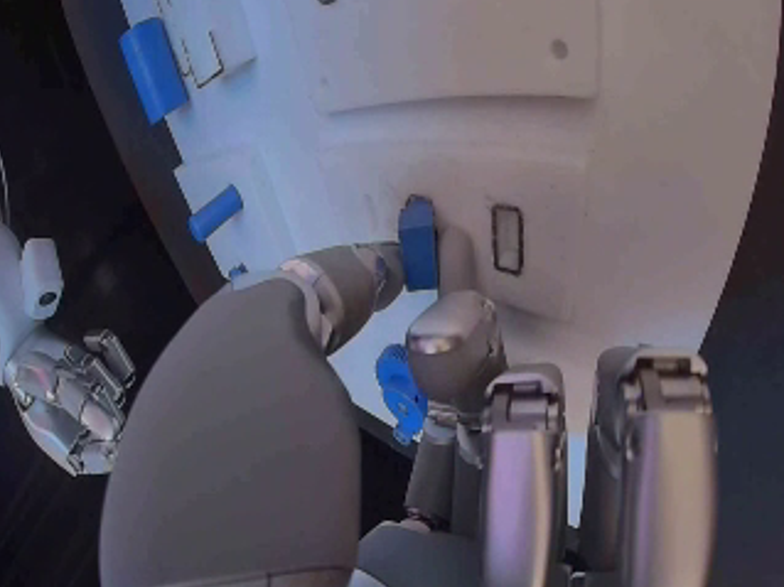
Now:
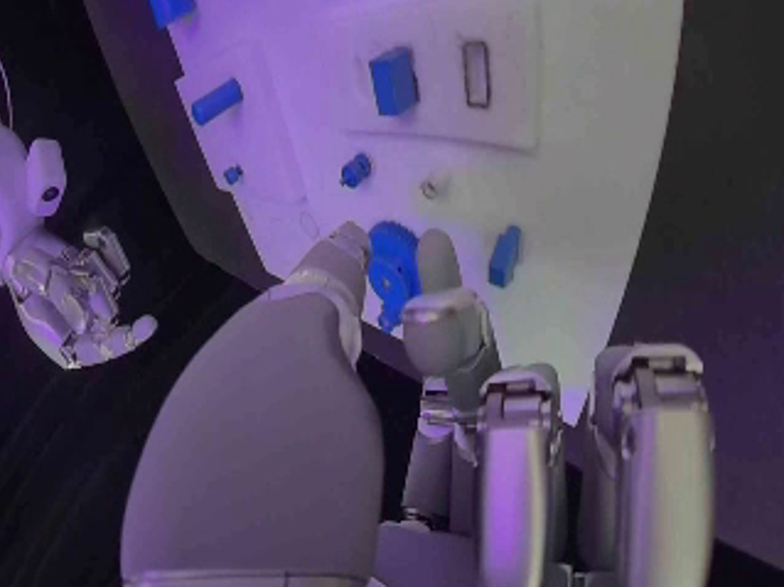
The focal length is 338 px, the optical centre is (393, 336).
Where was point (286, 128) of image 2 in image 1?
[292, 243]
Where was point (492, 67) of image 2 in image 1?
[526, 235]
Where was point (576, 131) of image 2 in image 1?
[615, 306]
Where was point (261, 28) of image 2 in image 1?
[260, 140]
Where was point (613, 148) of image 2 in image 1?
[654, 325]
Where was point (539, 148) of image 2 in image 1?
[572, 316]
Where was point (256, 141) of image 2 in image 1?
[261, 251]
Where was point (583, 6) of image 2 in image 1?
[640, 178]
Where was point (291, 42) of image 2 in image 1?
[293, 162]
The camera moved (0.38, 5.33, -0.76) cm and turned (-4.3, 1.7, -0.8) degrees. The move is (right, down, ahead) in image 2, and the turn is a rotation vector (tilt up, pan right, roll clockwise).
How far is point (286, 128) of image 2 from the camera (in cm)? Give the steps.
Same point in image 1: (292, 243)
Lens distortion: too large to triangulate
Depth by eye ≈ 22.0 cm
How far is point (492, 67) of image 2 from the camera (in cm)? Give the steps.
Same point in image 1: (526, 235)
Lens distortion: too large to triangulate
Depth by eye ≈ 12.0 cm
